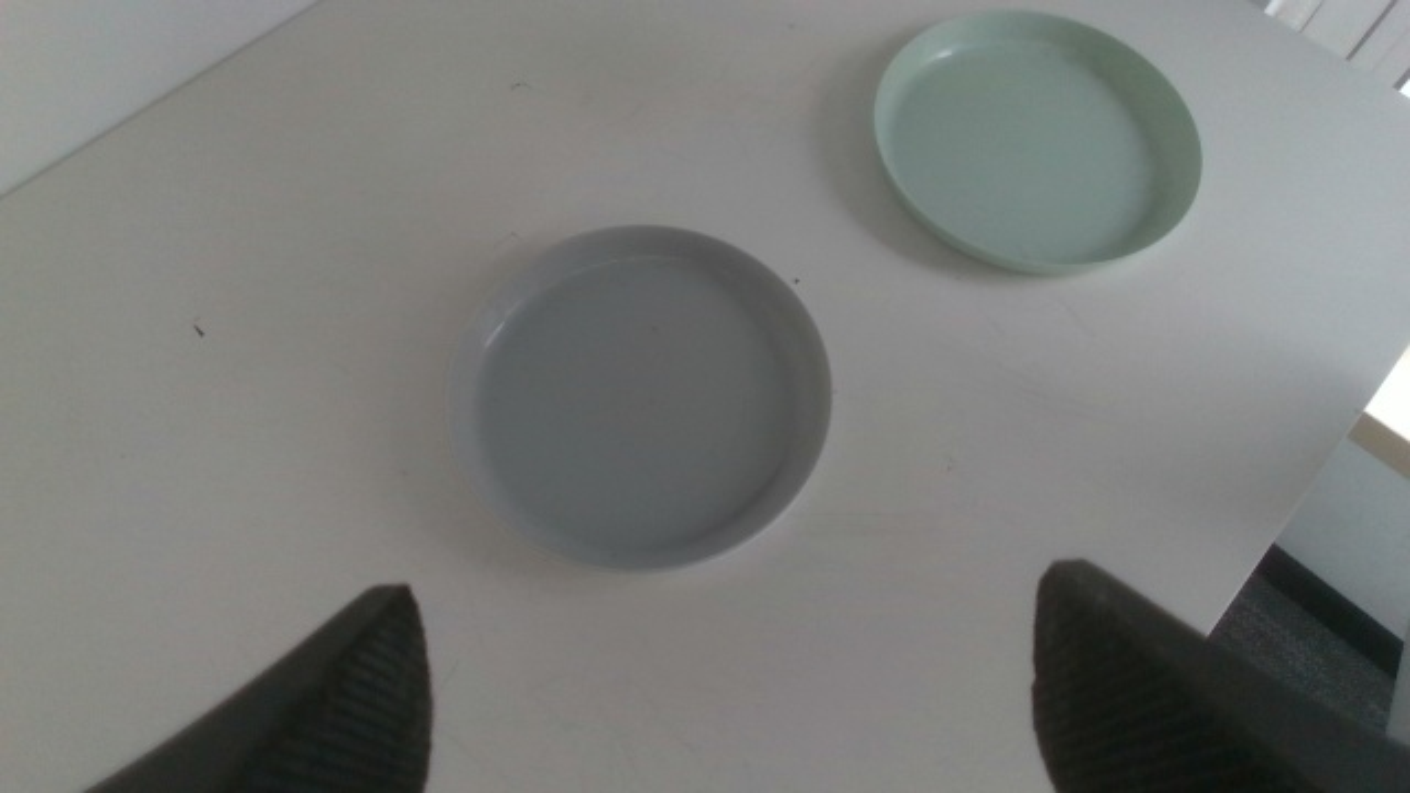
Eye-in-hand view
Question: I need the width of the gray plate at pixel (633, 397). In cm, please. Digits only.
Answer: 19.3

